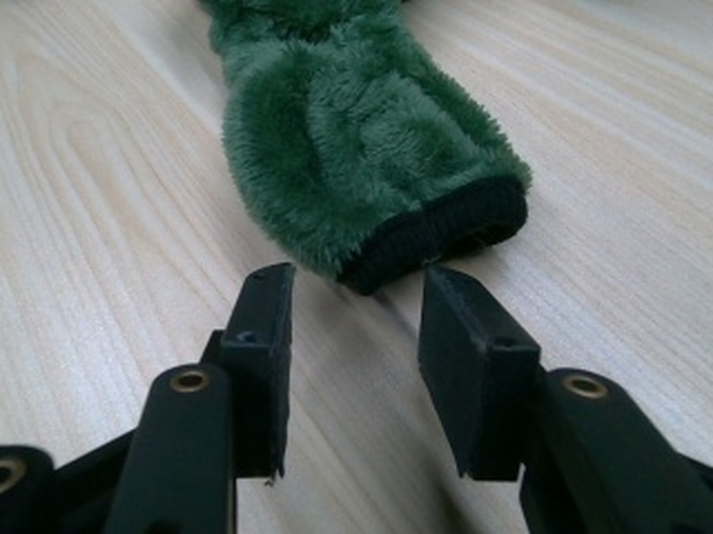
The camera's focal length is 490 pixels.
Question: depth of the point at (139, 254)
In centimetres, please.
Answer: around 13.7 cm

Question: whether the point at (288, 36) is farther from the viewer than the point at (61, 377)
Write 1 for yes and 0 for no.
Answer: 1

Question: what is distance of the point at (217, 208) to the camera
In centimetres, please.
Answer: around 14.1 cm

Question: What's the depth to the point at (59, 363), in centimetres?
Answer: around 12.4 cm

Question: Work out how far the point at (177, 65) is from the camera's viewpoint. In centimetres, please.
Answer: around 17.0 cm

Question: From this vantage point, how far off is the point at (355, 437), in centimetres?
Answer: around 11.1 cm

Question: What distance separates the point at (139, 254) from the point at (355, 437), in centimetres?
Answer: around 8.0 cm

